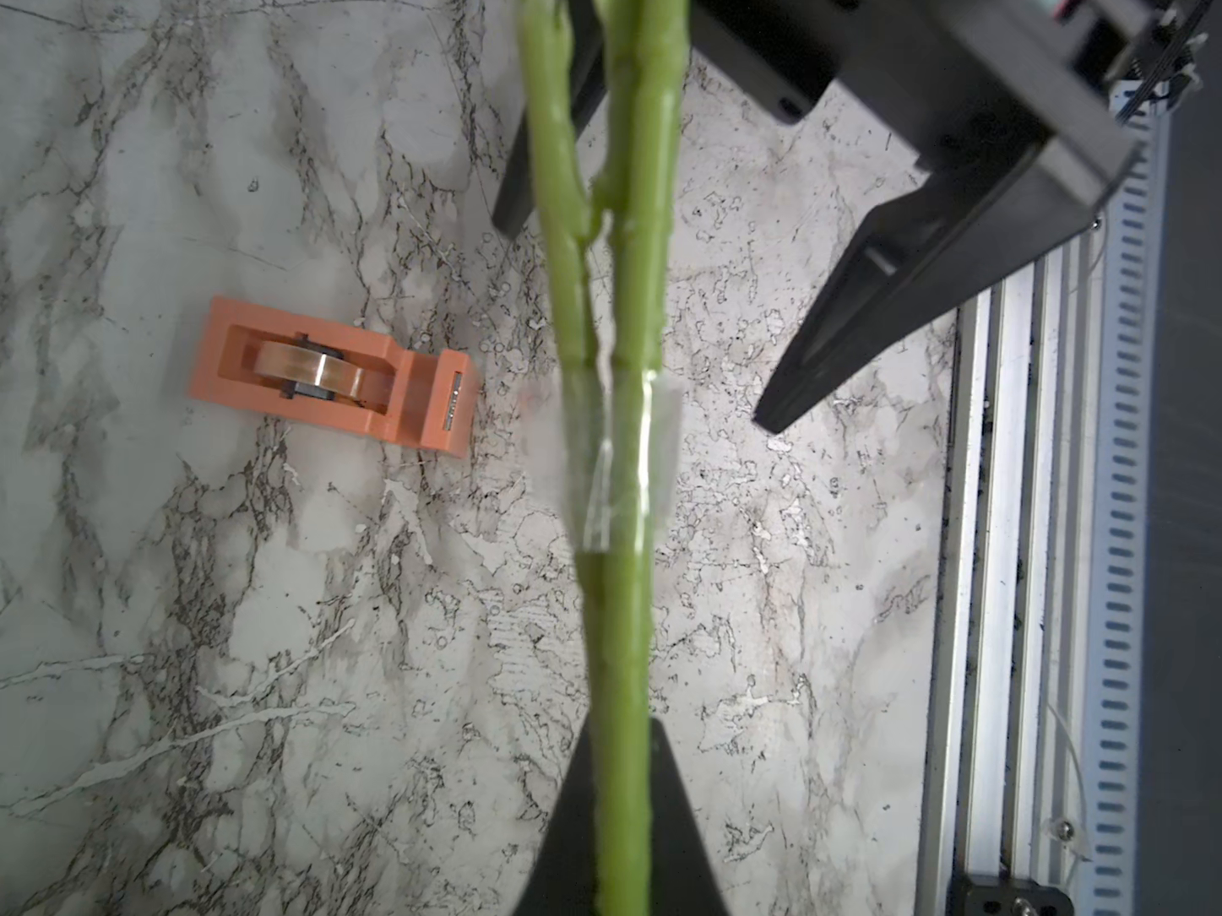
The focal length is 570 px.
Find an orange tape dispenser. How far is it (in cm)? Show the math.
Position in the image: (292, 366)
Opposite edges: (326, 426), (349, 326)
Apparent span = √((349 − 326)² + (426 − 326)²) = 103 px
True span ≈ 4.2 cm
Distance = focal length × true span ÷ apparent span = 570 × 4.2 ÷ 103 = 23.2 cm
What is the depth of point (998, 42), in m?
0.099
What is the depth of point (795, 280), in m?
0.341
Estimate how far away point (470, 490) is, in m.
0.304
